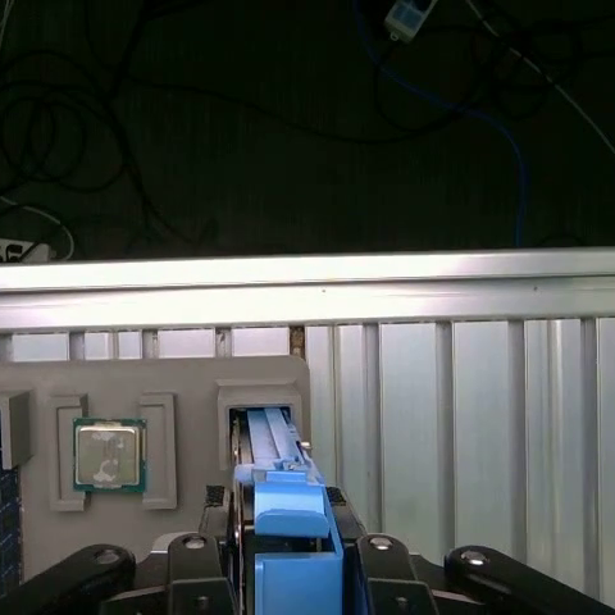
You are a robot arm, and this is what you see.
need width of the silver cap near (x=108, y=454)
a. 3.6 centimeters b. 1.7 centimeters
a
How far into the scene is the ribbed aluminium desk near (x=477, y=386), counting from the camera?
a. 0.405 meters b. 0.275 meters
b
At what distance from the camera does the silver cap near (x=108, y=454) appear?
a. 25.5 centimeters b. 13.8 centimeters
a
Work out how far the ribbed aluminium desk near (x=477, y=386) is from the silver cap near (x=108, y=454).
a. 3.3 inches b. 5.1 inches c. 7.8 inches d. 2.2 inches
c
